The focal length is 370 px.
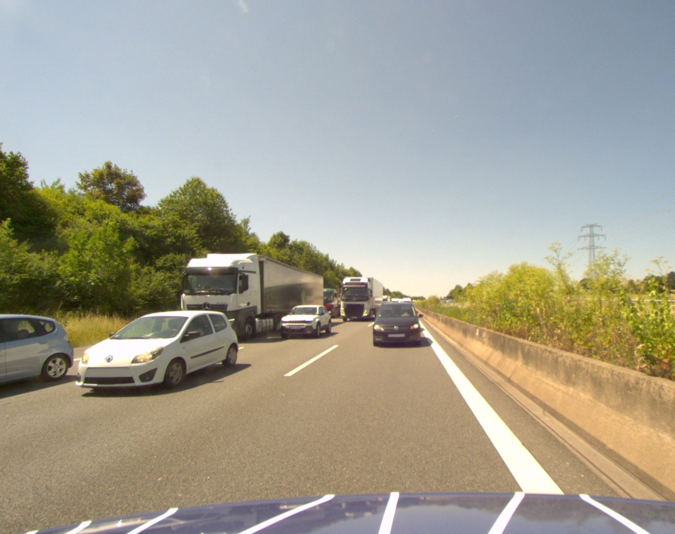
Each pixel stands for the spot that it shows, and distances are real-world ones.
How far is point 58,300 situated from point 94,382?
1909cm

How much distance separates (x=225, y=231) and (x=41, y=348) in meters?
36.9

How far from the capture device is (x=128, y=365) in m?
7.07

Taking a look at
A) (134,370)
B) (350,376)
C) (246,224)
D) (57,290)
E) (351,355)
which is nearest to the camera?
(134,370)

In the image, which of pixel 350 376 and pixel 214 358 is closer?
pixel 350 376

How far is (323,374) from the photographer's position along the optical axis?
29.0ft

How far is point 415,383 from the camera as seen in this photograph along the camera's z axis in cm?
731

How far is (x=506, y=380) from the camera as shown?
6.70m

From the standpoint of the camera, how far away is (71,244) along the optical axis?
26631mm

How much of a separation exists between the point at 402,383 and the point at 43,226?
30.1 metres

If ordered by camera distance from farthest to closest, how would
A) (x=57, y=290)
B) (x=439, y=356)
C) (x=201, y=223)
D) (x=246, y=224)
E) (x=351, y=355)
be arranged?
(x=246, y=224) > (x=201, y=223) > (x=57, y=290) > (x=351, y=355) > (x=439, y=356)

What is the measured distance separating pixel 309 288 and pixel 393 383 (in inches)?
790

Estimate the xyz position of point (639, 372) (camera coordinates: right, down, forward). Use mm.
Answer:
(2924, 1004, 3063)

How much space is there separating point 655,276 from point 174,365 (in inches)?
307

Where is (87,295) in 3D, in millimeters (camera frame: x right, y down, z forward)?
(-13983, 1817, 23732)

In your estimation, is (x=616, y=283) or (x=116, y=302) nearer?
(x=616, y=283)

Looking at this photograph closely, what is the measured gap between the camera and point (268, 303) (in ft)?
63.8

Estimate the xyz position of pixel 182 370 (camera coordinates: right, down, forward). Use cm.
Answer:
(-299, 209, 773)

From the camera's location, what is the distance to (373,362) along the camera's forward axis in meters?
10.3

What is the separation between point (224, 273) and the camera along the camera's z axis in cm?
1655

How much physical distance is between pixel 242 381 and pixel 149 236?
27419mm

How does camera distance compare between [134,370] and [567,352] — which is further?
[134,370]

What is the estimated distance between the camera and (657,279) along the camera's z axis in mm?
3163
